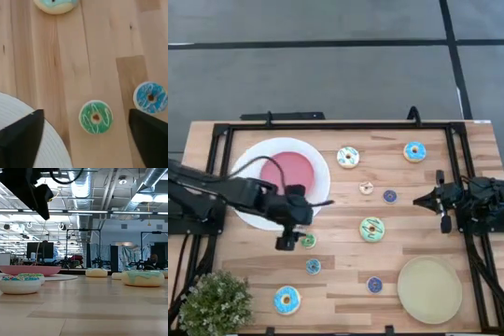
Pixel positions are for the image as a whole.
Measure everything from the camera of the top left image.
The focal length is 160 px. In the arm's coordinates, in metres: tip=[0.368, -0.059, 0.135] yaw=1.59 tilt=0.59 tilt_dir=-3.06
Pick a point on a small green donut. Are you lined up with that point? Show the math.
Small green donut: pixel (96, 117)
Going straight down, the gripper lands at: (84, 122)
Offset right in the picture ~ 0.016 m
Offset up in the picture ~ 0.007 m
Picture right, in the arm's axes = (cos(yaw), sin(yaw)) = (cos(1.59), sin(1.59)) = (-0.019, 1.000)
Picture up, in the arm's axes = (-sin(yaw), cos(yaw)) = (-1.000, -0.019)
Move = offset right * picture right + offset up * picture up = 0.016 * (-0.019, 1.000) + 0.007 * (-1.000, -0.019) = (-0.007, 0.016) m
Target = tip + move = (0.368, -0.059) + (-0.007, 0.016) = (0.361, -0.043) m
Length of the move = sqrt((-0.007)**2 + 0.016**2) = 0.017 m
Lined up (within 0.02 m)? 0.017 < 0.02, so yes
